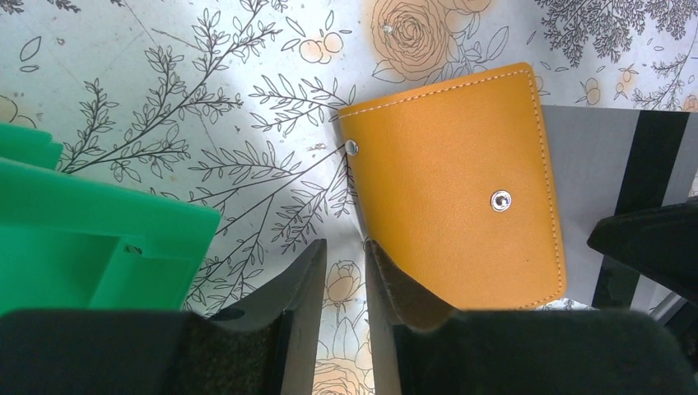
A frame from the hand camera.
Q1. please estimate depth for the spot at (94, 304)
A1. Roughly 8.5 cm.

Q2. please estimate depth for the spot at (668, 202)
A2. Roughly 12.5 cm.

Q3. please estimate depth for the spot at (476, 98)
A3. Roughly 13.5 cm.

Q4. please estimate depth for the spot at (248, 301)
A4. Roughly 8.3 cm.

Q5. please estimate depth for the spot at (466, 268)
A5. Roughly 14.6 cm.

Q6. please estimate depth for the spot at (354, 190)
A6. Roughly 15.5 cm.

